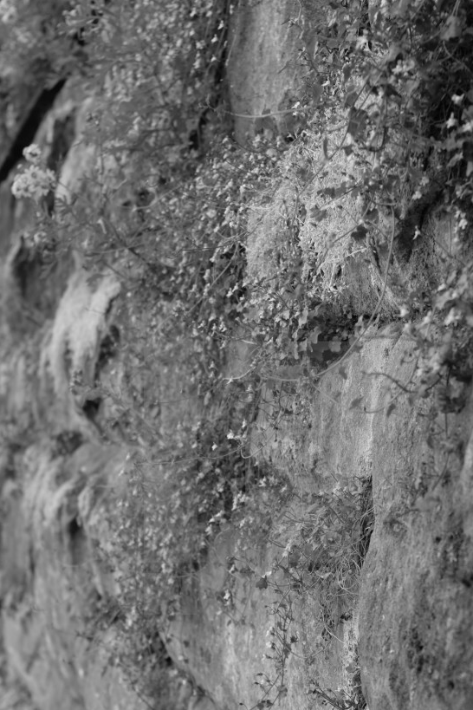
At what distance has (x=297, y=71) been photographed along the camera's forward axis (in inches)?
119

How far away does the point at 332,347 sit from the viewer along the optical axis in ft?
8.96

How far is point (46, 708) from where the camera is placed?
17.4 ft

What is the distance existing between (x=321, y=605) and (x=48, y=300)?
11.0ft

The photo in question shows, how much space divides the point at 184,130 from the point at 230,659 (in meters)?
1.46

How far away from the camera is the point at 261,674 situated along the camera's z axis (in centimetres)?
294

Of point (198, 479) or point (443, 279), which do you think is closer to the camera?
point (443, 279)

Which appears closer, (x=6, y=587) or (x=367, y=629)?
(x=367, y=629)

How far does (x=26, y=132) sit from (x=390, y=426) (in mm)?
4212

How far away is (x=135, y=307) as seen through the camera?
4001 mm

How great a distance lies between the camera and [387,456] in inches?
89.8

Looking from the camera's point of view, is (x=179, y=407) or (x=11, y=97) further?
(x=11, y=97)

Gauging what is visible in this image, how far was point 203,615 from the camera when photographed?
3.35 metres

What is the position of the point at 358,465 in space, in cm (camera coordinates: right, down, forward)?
(23, 21, 256)

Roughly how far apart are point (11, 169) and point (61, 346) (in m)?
1.99

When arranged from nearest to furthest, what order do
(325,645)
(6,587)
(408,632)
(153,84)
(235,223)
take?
(408,632)
(325,645)
(235,223)
(153,84)
(6,587)

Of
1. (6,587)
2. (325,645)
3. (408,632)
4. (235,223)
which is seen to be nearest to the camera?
(408,632)

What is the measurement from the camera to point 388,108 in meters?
2.31

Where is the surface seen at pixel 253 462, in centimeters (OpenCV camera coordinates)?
(4, 24, 309)

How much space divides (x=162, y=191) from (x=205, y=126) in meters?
0.23

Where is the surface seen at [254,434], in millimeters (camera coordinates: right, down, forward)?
(40, 181, 3088)

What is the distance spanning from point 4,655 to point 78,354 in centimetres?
220

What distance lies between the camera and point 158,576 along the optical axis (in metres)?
3.55
